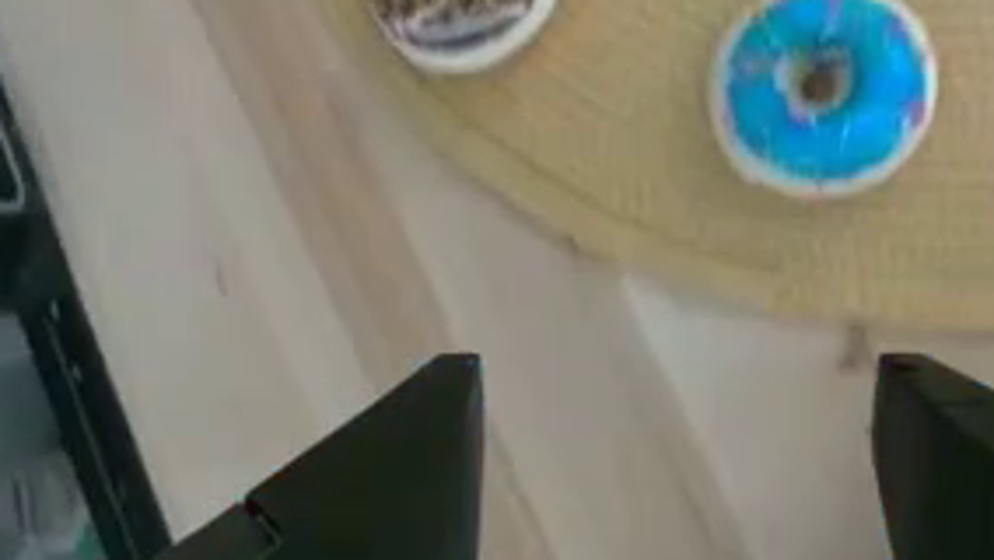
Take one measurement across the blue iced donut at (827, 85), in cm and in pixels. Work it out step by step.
Physical size ≈ 4.8 cm
Edge pixels: (712, 85), (936, 85)
Apparent size = 936 − 712 = 224 px
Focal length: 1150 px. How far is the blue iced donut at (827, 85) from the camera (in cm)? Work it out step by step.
Depth = focal length × physical size ÷ apparent size = 1150 × 4.8 ÷ 224 = 24.6 cm
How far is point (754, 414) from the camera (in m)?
0.263
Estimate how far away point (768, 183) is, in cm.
26.0
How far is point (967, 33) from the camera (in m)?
0.254
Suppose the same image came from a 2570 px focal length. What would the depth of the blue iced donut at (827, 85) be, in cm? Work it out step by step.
Depth = focal length × physical size ÷ apparent size = 2570 × 4.8 ÷ 224 = 55.1 cm
